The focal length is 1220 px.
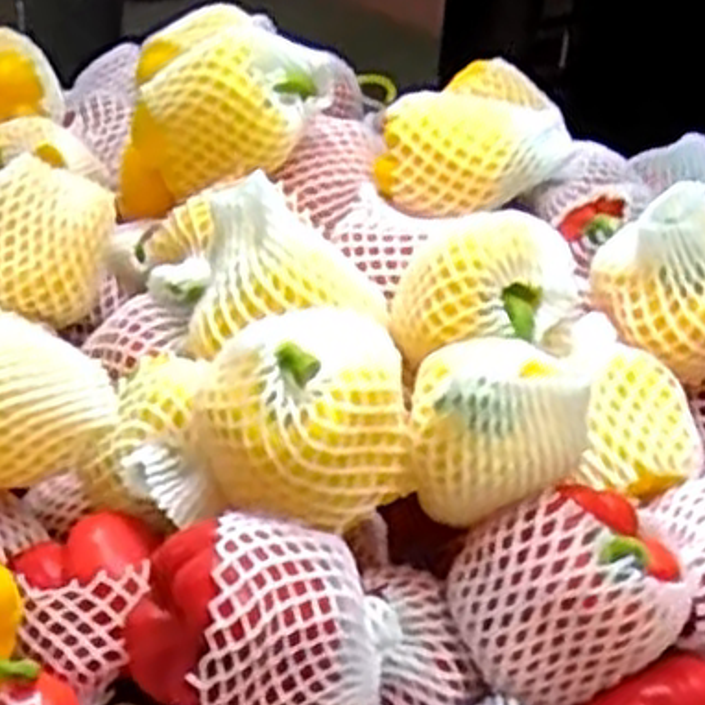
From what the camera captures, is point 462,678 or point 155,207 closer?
point 462,678

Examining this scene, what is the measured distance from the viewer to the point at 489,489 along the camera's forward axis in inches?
22.14

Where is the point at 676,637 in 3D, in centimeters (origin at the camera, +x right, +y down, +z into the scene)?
(15.2, 13.4, 57.2)

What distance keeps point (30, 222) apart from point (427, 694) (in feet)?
1.186

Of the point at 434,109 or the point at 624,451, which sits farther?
the point at 434,109

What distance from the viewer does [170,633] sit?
538mm

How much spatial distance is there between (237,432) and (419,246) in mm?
196

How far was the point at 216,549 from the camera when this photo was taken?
52.4 centimetres

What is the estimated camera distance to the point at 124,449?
611 mm

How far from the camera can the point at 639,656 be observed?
22.06 inches

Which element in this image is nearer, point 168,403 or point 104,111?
point 168,403

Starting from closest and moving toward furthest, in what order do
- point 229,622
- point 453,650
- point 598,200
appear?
point 229,622, point 453,650, point 598,200

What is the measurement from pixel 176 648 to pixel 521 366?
20.2 centimetres

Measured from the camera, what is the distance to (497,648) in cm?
56.8

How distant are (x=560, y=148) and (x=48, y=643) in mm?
449

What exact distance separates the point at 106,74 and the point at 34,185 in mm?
364

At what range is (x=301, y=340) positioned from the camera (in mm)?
568

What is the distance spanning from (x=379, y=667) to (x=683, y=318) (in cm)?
25.7

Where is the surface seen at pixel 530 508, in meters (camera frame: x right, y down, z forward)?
(0.084, 0.073, 0.572)

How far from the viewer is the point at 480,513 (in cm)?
58.0

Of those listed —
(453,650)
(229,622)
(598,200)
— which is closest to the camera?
(229,622)

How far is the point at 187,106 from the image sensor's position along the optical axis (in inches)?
29.16

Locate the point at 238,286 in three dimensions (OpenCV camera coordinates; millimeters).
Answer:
(-61, -35, 651)
